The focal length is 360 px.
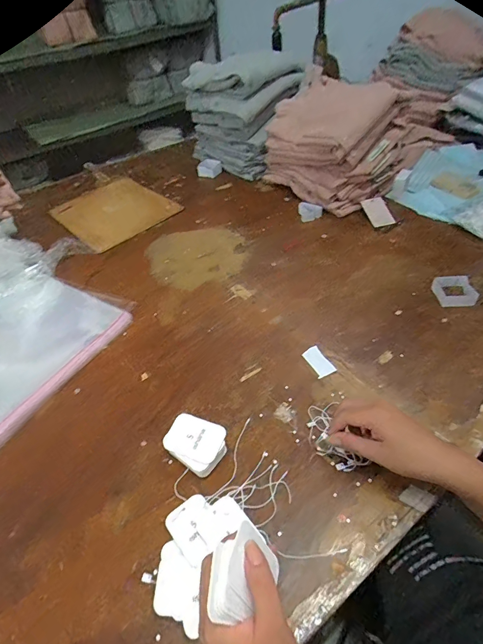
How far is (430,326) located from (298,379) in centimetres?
24.0

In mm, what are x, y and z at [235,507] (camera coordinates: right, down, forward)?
(-7, 208, 402)

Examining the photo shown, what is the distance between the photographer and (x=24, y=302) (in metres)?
0.757

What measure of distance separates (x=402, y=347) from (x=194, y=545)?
0.395 meters

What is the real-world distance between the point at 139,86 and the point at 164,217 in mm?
1660

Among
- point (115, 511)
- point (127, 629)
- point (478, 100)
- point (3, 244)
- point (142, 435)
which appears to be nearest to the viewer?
point (127, 629)

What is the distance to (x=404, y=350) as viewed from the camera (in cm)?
54.6

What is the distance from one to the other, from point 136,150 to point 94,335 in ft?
6.459

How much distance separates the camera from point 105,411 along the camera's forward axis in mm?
524

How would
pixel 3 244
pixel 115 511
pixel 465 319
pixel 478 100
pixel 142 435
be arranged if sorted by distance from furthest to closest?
1. pixel 478 100
2. pixel 3 244
3. pixel 465 319
4. pixel 142 435
5. pixel 115 511

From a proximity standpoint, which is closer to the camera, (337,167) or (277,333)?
(277,333)

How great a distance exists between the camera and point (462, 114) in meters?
0.967

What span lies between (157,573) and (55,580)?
113mm

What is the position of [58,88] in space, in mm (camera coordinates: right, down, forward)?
(-966, -1229, 1887)

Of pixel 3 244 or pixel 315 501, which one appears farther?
pixel 3 244

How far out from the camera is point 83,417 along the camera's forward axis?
52.0cm

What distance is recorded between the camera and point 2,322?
756mm

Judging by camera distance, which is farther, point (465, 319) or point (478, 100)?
point (478, 100)

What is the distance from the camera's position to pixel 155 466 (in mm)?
457

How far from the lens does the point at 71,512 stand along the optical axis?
1.414 feet

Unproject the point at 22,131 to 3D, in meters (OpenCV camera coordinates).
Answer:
(-1.169, -1.015, 1.911)

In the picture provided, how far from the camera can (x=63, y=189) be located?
1.023 metres

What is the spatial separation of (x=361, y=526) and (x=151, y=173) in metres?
1.031
